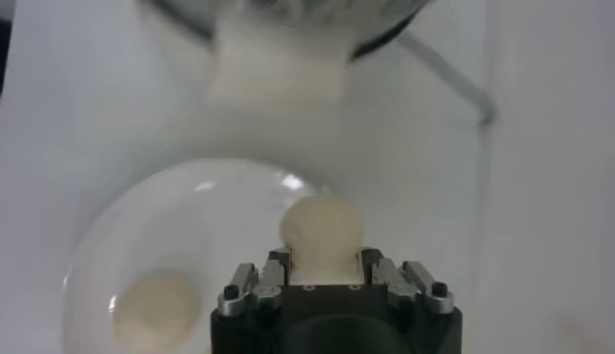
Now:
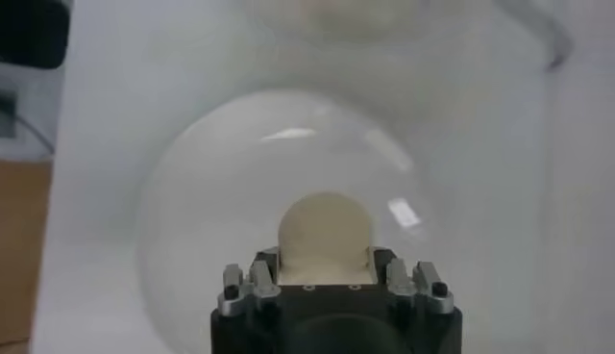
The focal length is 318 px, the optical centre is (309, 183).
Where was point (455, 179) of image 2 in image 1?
[392, 238]
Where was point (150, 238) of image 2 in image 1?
[73, 300]
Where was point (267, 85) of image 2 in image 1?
[200, 146]
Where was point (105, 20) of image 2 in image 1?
[32, 79]
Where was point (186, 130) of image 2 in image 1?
[114, 192]
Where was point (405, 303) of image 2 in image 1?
on the gripper
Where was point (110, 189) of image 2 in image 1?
[31, 251]
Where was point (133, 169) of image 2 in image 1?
[57, 231]
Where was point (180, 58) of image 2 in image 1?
[110, 118]
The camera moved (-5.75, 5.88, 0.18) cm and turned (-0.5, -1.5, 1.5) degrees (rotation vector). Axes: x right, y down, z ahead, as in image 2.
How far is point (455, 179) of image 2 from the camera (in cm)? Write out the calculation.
Match in image 1: (392, 238)
Lens distortion: small
Without the rotation = (392, 238) rotated by (0.5, 1.5, -1.5) degrees = (402, 233)
Shift in y = 233 - 179 = 54 px
Pixels from centre = 233 - 183 = 50 px
Depth = (focal length × move down - pixels from centre × move ahead) / shift = (318 × 5.88 - 50 × 0.18) / 54 = (1869.84 - 9) / 54 = 1860.84 / 54 = 34.5 cm
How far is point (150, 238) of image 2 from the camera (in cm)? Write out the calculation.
Match in image 1: (73, 300)
Lens distortion: small
Without the rotation = (73, 300) rotated by (0.5, 1.5, -1.5) degrees = (89, 301)
Shift in y = 301 - 238 = 63 px
Pixels from centre = 301 - 183 = 118 px
Depth = (focal length × move down - pixels from centre × move ahead) / shift = (318 × 5.88 - 118 × 0.18) / 63 = (1869.84 - 21.24) / 63 = 1848.6 / 63 = 29.3 cm
